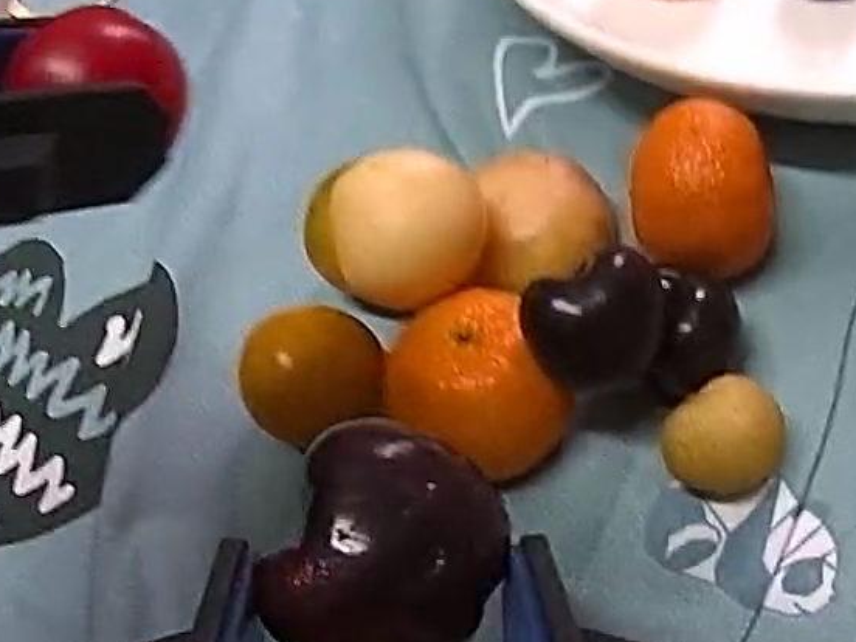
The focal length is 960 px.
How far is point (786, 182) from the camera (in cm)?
24.6
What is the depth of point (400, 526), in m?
0.112
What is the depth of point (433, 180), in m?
0.223
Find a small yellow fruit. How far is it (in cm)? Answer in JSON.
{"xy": [724, 436], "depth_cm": 19.5}
